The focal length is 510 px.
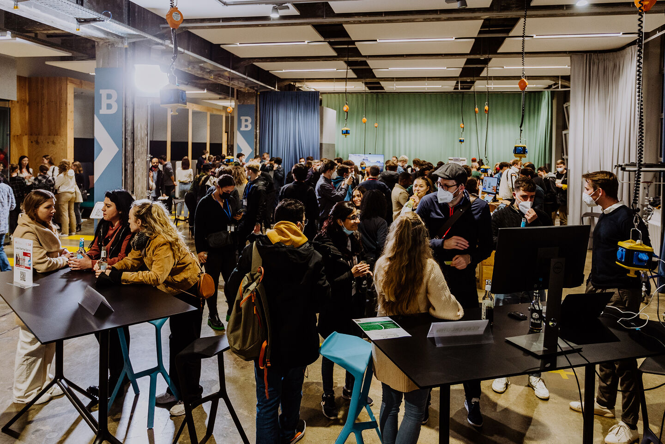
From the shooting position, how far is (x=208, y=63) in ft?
28.6

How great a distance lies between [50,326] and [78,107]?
1155cm

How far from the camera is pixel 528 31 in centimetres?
735

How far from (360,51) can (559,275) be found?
25.2 feet

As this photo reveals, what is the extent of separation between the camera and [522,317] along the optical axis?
2.62 metres

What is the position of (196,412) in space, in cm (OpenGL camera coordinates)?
(-83, -117, -310)

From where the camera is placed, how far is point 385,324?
2.36 metres

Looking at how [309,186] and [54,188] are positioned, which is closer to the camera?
[309,186]

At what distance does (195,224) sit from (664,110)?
5583mm

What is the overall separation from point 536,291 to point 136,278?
2.24m

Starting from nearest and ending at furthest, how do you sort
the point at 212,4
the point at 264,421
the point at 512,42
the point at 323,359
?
the point at 264,421 → the point at 323,359 → the point at 212,4 → the point at 512,42

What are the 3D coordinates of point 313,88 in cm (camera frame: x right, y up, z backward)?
(-56, 398, -1509)

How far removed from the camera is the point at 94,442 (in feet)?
8.44

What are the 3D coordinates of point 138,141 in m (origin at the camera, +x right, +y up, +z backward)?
(-2.59, 1.07, -6.76)

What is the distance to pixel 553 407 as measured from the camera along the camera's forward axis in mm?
3211

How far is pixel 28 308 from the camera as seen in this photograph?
261 centimetres

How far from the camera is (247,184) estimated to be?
6.11 metres

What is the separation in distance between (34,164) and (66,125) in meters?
1.30

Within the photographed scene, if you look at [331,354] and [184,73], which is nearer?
[331,354]

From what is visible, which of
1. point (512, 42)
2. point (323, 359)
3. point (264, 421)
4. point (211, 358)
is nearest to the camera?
point (264, 421)

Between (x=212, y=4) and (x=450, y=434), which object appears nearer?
(x=450, y=434)

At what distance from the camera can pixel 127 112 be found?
660cm

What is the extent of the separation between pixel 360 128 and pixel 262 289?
599 inches
